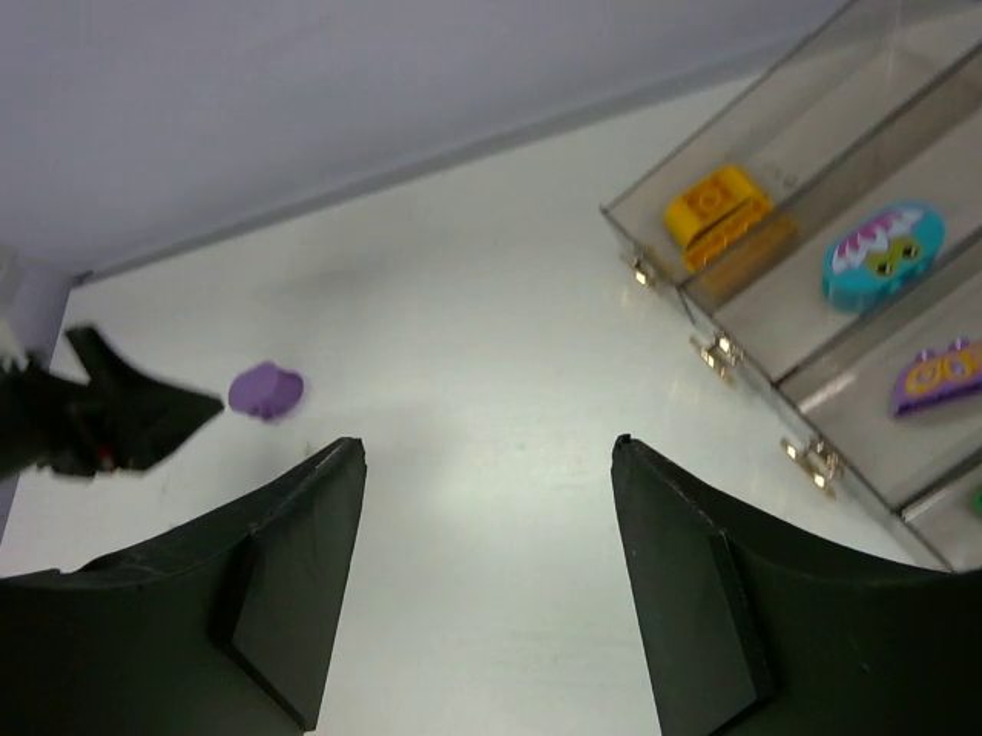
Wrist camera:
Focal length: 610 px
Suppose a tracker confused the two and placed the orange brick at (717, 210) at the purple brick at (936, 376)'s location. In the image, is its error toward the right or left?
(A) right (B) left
(A)
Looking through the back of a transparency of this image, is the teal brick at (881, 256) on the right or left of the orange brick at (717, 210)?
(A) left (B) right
(A)
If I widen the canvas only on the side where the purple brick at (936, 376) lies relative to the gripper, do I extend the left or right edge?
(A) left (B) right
(B)
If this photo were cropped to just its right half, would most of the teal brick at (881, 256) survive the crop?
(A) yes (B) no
(A)
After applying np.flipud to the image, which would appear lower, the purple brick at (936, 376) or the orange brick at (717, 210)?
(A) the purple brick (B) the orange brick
(B)
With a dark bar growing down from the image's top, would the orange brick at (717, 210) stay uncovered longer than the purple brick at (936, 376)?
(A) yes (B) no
(B)
